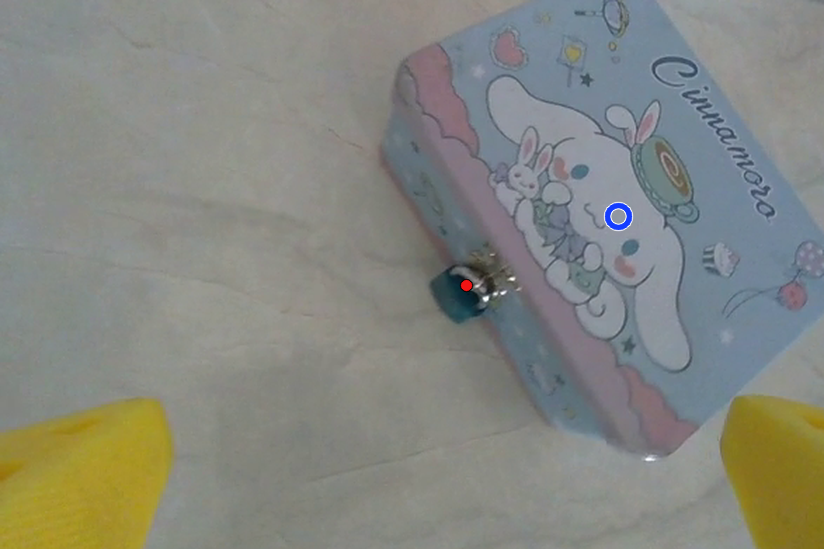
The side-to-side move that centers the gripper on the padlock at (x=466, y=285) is 1 centimeter right.
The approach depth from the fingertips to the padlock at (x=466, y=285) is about 13 centimeters.
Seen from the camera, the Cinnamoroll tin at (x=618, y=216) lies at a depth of 21 centimeters.
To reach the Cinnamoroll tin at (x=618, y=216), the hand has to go right.
